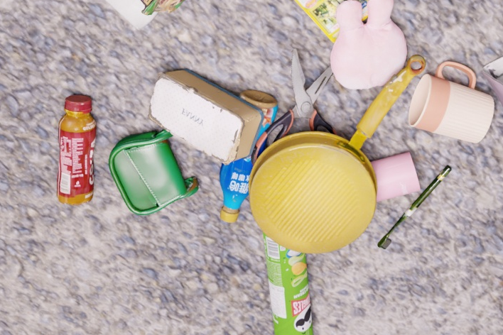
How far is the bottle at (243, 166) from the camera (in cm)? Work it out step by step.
Opposite edges: (262, 91), (228, 222)
Actual size ≈ 21.6 cm
Size in the image = sqrt((262 - 228)^2 + (222 - 91)^2) = 135 px
Focal length ≈ 650 px
Distance = focal length * actual size / size in the image = 650 * 21.6 / 135 = 104.0 cm
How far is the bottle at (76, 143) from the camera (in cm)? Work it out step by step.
Opposite edges: (77, 94), (75, 204)
Actual size ≈ 17.7 cm
Size in the image = sqrt((77 - 75)^2 + (204 - 94)^2) = 110 px
Distance = focal length * actual size / size in the image = 650 * 17.7 / 110 = 104.6 cm
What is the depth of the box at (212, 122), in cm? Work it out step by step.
Opposite edges: (154, 89), (254, 142)
Actual size ≈ 17.1 cm
Size in the image = sqrt((254 - 154)^2 + (142 - 89)^2) = 113 px
Distance = focal length * actual size / size in the image = 650 * 17.1 / 113 = 98.4 cm
